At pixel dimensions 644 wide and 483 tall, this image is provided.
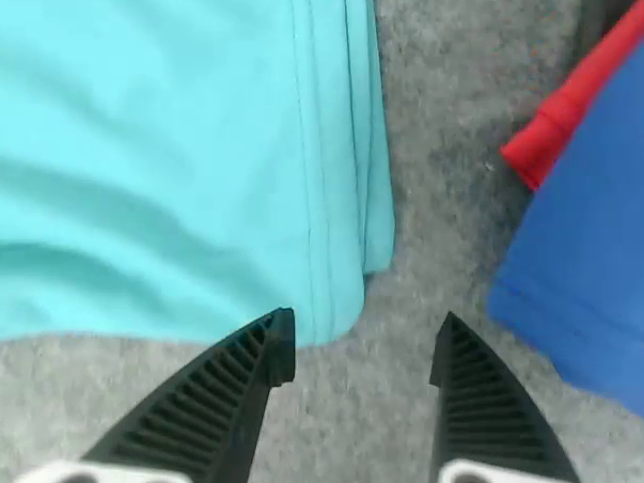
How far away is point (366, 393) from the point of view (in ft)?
0.643

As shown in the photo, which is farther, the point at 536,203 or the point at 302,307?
the point at 302,307

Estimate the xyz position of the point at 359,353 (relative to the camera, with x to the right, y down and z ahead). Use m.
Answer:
(0.015, 0.045, 0.193)

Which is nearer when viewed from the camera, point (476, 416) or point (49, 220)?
point (476, 416)

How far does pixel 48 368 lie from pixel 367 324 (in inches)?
5.09

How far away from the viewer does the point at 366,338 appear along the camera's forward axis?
19.2 cm

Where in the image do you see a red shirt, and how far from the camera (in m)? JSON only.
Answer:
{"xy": [582, 95], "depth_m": 0.155}

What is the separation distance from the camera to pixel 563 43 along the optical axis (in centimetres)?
17.5

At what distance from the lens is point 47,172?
18.0 cm

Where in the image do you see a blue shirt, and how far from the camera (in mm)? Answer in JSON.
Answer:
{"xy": [593, 256], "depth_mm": 134}

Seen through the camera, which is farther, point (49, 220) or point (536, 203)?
point (49, 220)

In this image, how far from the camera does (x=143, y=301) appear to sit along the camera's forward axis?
189 millimetres

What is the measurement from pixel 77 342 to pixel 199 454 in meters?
0.133

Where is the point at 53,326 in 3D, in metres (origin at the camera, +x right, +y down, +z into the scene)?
(-0.105, 0.033, 0.191)

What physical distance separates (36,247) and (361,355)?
0.434 feet

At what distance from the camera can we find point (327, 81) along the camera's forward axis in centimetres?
17.6

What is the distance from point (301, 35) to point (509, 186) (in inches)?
3.74

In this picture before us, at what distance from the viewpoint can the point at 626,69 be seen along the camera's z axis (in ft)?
0.451

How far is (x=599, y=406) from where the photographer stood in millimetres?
199
